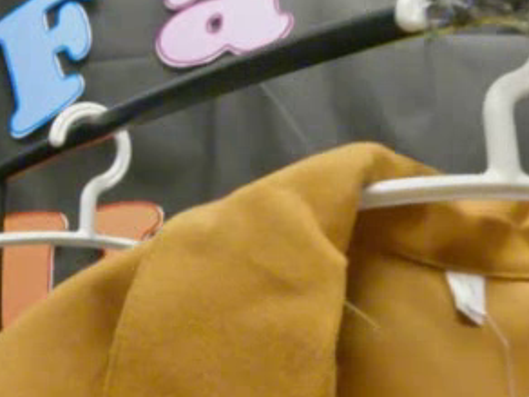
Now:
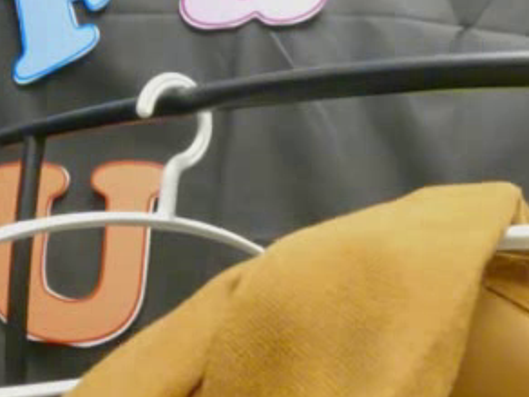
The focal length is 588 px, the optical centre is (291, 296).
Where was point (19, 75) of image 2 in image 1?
[14, 130]
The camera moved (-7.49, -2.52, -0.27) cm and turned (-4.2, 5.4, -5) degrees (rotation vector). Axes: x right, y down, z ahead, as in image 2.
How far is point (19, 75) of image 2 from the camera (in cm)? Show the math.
In image 1: (14, 130)
Lens distortion: too large to triangulate
Estimated depth ~ 78.0 cm
